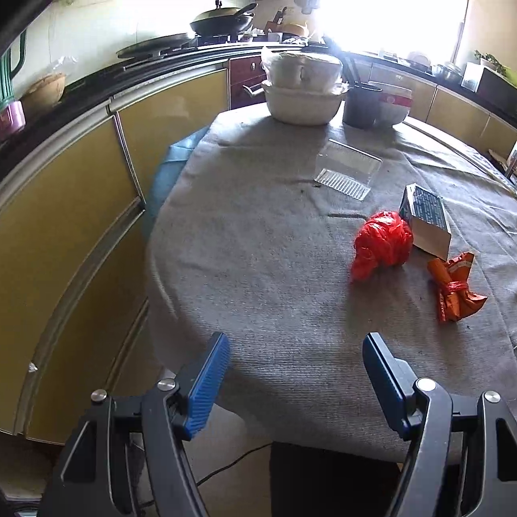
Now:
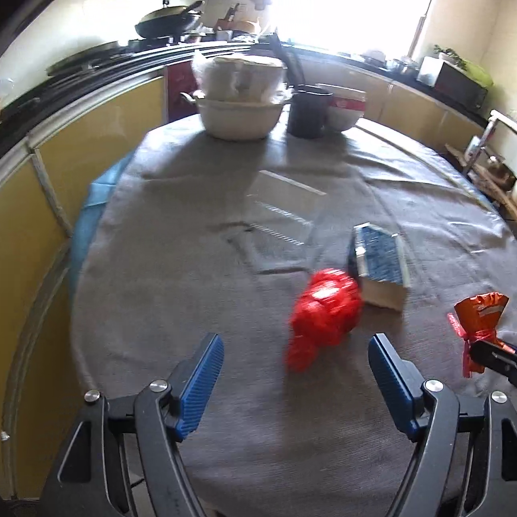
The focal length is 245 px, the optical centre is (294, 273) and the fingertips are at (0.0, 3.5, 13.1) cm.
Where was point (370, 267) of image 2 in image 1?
[419, 211]
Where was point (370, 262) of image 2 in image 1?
[419, 208]
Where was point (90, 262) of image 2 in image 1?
[172, 197]
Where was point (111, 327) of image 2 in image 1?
[189, 244]
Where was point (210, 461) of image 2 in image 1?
[272, 357]
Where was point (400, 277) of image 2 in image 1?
[443, 224]
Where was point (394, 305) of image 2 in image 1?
[437, 253]
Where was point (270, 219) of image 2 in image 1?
[334, 180]
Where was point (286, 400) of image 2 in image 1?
[346, 310]
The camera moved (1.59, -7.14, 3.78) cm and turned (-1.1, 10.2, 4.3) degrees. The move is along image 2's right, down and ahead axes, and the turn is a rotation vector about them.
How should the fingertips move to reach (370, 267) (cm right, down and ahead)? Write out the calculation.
Same point in image 1: (419, 211)
Lens distortion: too large to triangulate
Depth: about 20.6 cm
Right of the camera: about 6.7 cm
Down from the camera: about -0.6 cm
From the fingertips = (right, down, depth) - fingertips = (6.7, -0.6, 20.6) - (0.0, 3.5, 13.1) = (6.7, -4.1, 7.5) cm
Would the fingertips close on that exact spot? no
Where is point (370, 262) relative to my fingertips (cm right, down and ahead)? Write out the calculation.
Same point in image 1: (419, 208)
Lens distortion: too large to triangulate
Depth: about 20.9 cm
Right of the camera: about 6.8 cm
Down from the camera: about -1.0 cm
From the fingertips = (right, down, depth) - fingertips = (6.8, -1.0, 20.9) - (0.0, 3.5, 13.1) = (6.8, -4.5, 7.8) cm
Would the fingertips close on that exact spot? no
